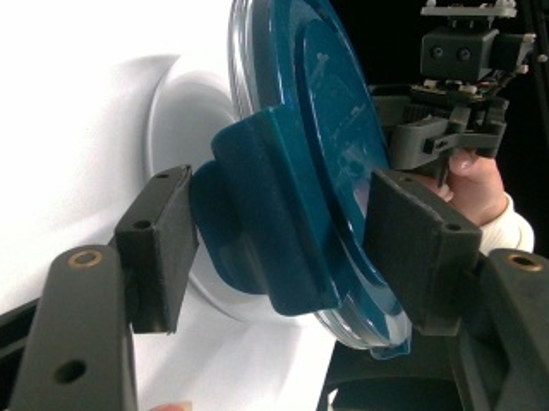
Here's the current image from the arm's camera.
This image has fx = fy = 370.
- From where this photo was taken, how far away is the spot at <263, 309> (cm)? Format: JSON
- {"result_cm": 18.8}
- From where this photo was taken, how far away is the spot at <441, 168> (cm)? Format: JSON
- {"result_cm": 24.8}
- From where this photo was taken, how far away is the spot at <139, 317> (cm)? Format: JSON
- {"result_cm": 7.0}
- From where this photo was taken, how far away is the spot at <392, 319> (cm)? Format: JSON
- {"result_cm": 10.9}
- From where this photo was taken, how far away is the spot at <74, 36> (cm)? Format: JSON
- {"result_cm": 12.4}
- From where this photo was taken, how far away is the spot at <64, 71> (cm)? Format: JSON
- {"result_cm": 11.7}
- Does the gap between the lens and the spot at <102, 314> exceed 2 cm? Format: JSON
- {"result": true}
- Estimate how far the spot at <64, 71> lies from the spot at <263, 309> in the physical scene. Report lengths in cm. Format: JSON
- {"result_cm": 13.5}
